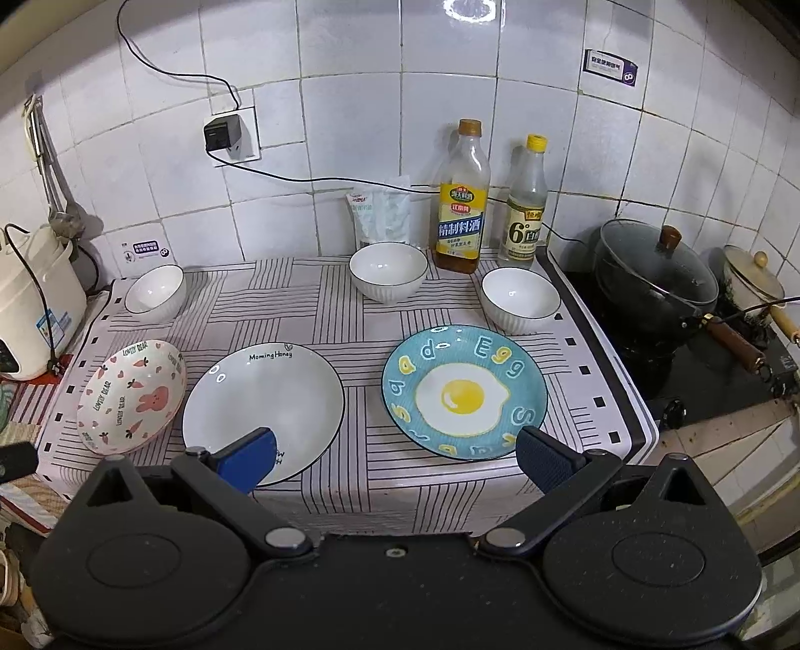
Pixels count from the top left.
1. Find the distance between the blue plate at <462, 389> and the camera. (in m) Digits only.
0.465
2. Test: the bowl at <387, 271> width greater than 0.07m? Answer yes or no.
yes
3. distance from camera to the bowl at <387, 271> (m)? Digits only.
0.606
